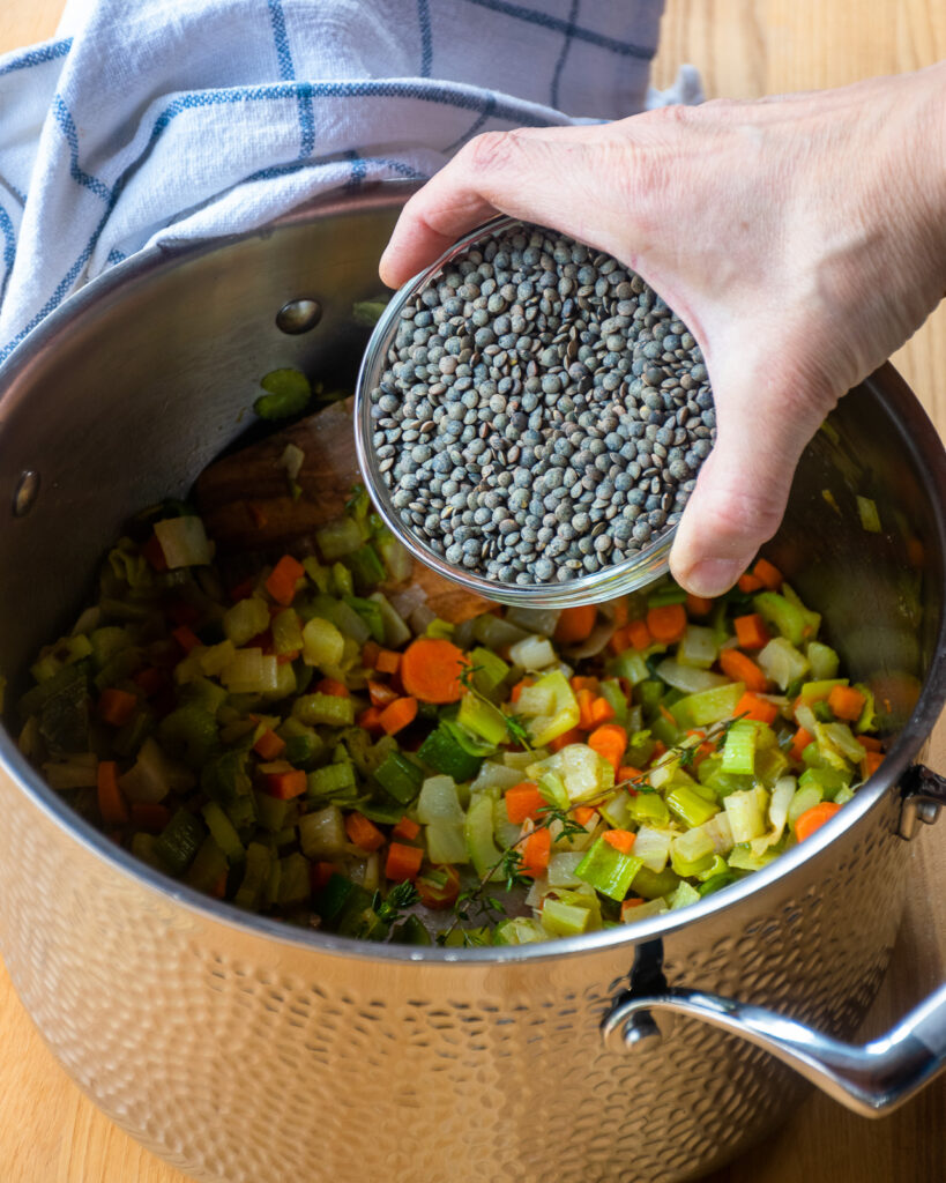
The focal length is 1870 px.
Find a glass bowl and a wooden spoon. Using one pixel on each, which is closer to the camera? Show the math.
Glass bowl: pixel (418, 550), depth ≈ 51.2 cm
Wooden spoon: pixel (291, 521), depth ≈ 58.3 cm
Compare the depths: 51.2 < 58.3
Closer to the camera: glass bowl
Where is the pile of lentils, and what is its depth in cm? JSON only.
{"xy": [541, 411], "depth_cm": 49.6}
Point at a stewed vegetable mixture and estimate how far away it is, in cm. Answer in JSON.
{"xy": [439, 738], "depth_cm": 55.7}
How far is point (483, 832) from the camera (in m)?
0.54
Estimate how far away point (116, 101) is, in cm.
53.2
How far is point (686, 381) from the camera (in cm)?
48.3
